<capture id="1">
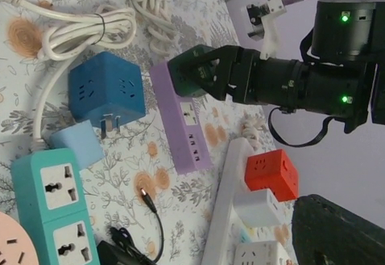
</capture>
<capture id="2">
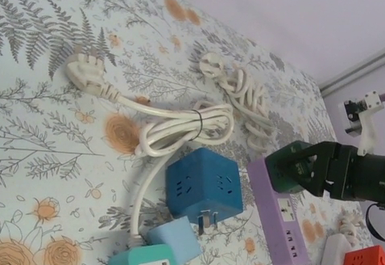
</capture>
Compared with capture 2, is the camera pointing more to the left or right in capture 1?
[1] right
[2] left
1
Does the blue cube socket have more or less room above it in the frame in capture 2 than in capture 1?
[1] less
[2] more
2
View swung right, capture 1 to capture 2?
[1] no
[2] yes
1
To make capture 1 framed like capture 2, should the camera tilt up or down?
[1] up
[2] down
1
